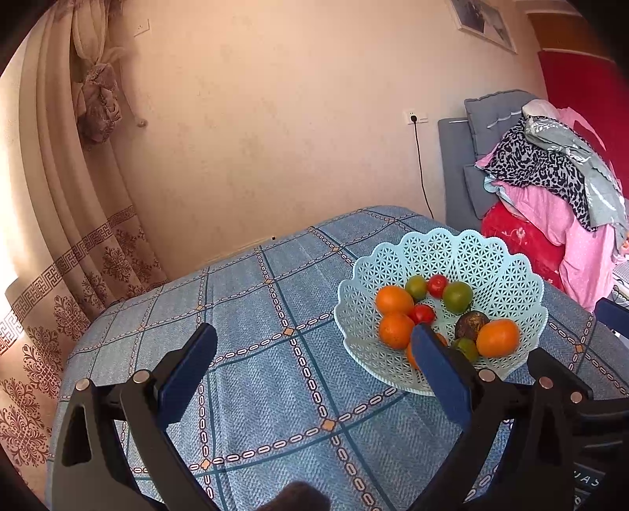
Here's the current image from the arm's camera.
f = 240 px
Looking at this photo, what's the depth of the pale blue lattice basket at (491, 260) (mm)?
about 229 millimeters

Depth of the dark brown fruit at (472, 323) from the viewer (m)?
about 0.186 meters

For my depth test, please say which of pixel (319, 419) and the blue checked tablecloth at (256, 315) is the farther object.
the blue checked tablecloth at (256, 315)

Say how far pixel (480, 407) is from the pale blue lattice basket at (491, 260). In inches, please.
about 9.7 inches

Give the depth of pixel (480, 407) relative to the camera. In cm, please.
about 4.9 centimeters

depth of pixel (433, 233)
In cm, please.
about 28.3 centimeters

